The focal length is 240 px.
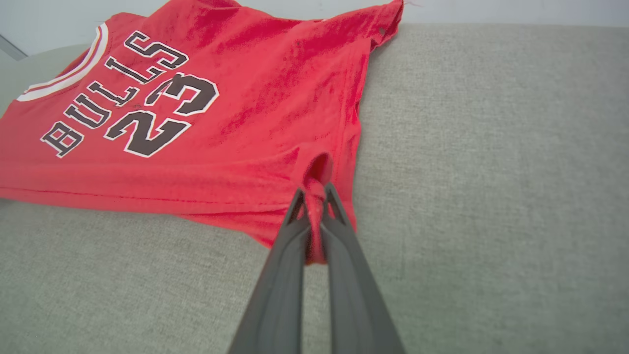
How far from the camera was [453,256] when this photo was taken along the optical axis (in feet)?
0.412

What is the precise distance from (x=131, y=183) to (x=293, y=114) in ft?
0.430

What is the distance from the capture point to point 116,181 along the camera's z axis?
17.7 centimetres

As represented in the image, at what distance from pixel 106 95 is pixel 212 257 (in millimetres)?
230

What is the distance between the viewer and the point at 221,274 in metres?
0.139

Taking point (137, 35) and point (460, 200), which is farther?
point (137, 35)

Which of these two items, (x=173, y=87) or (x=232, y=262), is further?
(x=173, y=87)

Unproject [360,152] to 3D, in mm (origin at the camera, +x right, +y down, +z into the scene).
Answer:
(32, -15, 164)

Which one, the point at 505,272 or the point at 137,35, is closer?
the point at 505,272

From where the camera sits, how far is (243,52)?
245 mm

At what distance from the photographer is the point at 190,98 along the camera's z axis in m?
0.219

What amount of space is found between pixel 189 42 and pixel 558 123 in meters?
0.340

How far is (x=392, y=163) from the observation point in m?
0.156

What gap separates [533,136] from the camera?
0.496ft

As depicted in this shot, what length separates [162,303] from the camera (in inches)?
5.37

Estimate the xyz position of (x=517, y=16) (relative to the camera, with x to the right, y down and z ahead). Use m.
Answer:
(0.297, -0.230, 0.332)

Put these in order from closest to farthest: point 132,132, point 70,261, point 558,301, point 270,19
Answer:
point 558,301 < point 70,261 < point 132,132 < point 270,19

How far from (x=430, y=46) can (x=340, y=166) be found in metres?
0.152

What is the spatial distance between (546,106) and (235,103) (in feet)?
0.760

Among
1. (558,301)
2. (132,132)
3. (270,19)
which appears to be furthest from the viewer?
(270,19)

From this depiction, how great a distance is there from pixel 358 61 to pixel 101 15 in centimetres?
64.0

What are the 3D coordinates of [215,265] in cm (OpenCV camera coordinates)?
(-5.8, 5.4, 14.2)

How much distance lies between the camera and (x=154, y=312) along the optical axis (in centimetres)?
13.4
